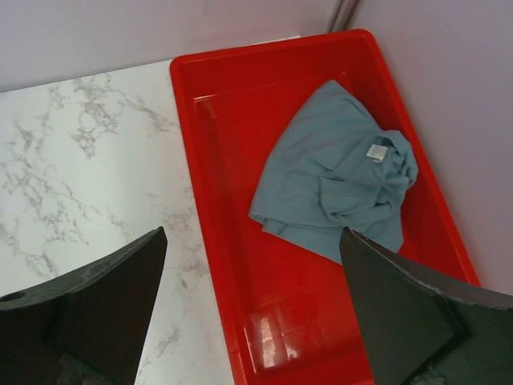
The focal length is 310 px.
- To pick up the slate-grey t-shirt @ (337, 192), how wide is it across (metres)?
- Roughly 0.184m.
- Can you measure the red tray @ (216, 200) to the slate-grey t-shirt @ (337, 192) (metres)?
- Roughly 0.162m.
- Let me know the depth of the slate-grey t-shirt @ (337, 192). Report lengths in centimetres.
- Roughly 41.1cm.
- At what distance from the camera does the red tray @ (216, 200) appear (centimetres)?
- Roughly 43.4cm.
